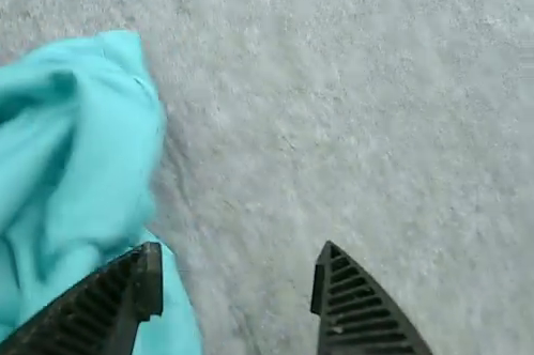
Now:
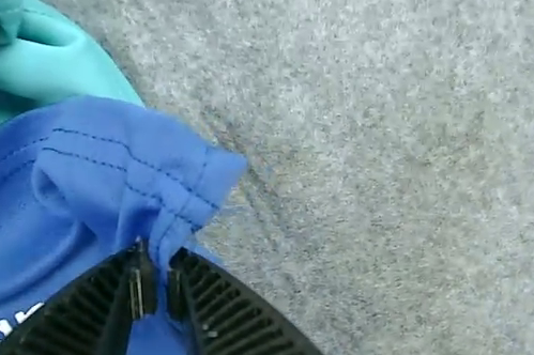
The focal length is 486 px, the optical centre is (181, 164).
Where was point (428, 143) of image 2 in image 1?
hidden
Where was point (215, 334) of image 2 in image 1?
on the gripper
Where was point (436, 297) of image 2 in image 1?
out of view
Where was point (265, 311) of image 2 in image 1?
on the gripper
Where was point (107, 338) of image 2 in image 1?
on the gripper
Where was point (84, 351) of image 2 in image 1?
on the gripper
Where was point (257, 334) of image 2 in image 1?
on the gripper
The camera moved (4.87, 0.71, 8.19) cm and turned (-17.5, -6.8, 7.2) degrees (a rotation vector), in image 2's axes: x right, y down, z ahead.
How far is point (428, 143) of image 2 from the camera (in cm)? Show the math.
In image 1: hidden, so can't triangulate
Depth by eye ~ 18.3 cm
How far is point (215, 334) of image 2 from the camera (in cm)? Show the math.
In image 1: it moves with the camera, so can't triangulate
Depth by eye ~ 9.2 cm
